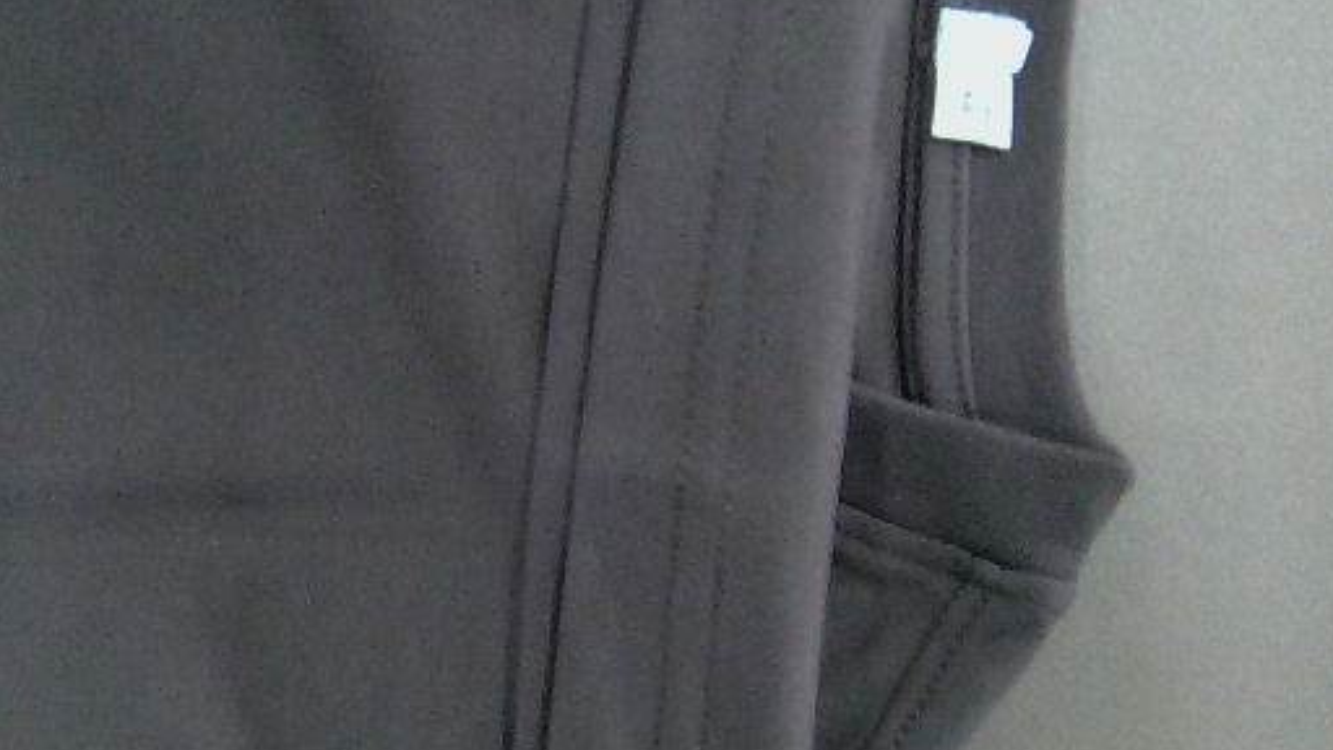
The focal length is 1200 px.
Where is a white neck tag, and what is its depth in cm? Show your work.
Location: (977, 79)
Edge pixels: (965, 144), (988, 10)
Apparent size = sqrt((988 - 965)^2 + (144 - 10)^2) = 136 px
Real size ≈ 2.0 cm
Depth = focal length * real size / apparent size = 1200 * 2.0 / 136 = 17.6 cm
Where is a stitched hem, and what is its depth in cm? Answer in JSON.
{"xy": [587, 506], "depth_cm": 16.9}
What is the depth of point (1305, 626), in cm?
17.3
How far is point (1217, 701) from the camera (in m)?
0.172
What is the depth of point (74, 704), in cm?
16.9
